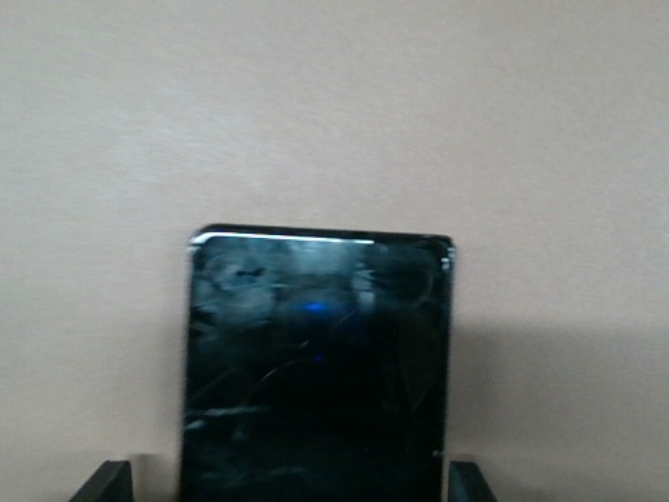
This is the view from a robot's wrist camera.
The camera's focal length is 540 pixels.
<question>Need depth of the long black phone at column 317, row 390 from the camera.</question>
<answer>That's 14.1 cm.</answer>
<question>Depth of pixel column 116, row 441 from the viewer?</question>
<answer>Its depth is about 15.0 cm.</answer>
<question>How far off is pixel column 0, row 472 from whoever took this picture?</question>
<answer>14.9 cm.</answer>
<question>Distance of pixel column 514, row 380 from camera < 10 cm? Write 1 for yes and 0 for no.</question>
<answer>0</answer>
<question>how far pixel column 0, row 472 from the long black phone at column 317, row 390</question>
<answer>It's about 9.6 cm.</answer>
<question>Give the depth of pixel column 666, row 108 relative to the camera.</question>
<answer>It's roughly 15.3 cm from the lens.</answer>
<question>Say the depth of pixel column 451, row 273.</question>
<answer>14.5 cm.</answer>
